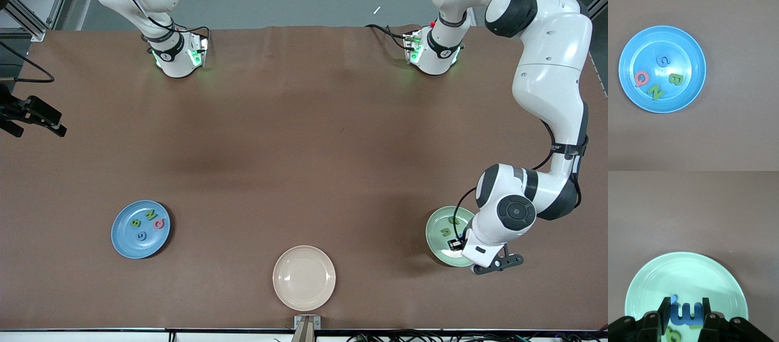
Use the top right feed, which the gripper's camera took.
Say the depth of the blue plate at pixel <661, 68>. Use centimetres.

61.9 cm.

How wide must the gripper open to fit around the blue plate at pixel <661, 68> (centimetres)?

19.9 cm.

